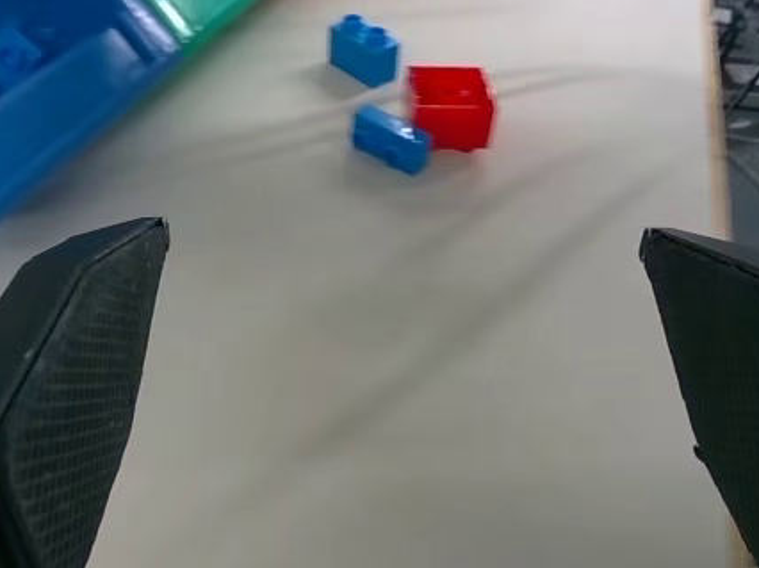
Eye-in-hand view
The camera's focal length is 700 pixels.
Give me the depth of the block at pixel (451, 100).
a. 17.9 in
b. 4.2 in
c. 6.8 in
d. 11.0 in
d. 11.0 in
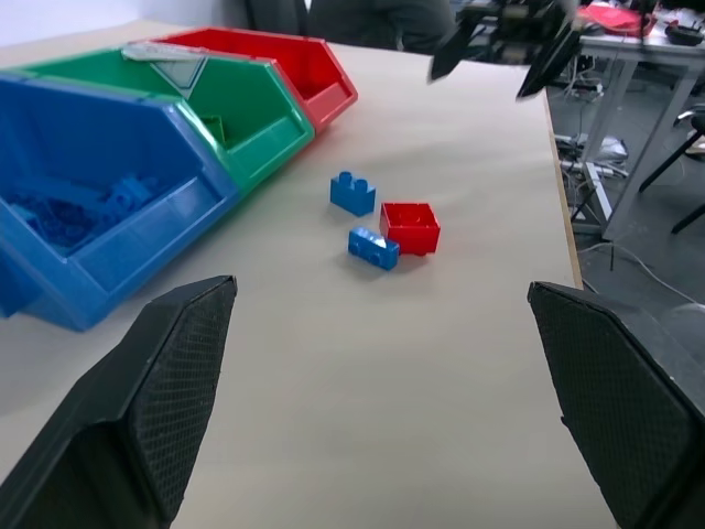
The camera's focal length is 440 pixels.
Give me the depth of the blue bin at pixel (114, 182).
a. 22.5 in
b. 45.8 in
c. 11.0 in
c. 11.0 in
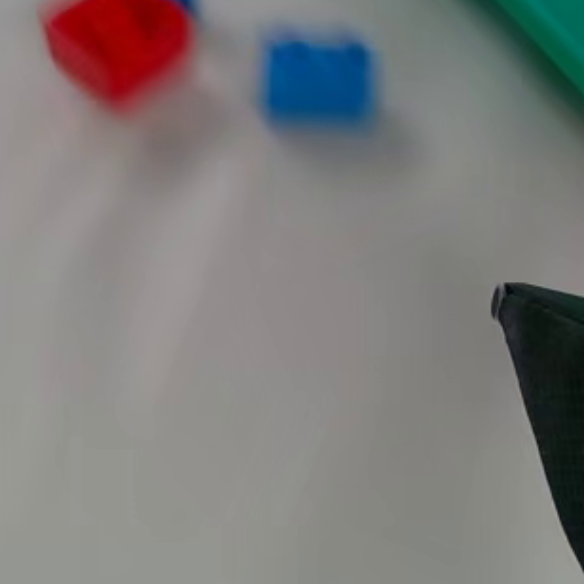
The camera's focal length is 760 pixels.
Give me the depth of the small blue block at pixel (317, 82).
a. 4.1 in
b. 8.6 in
b. 8.6 in
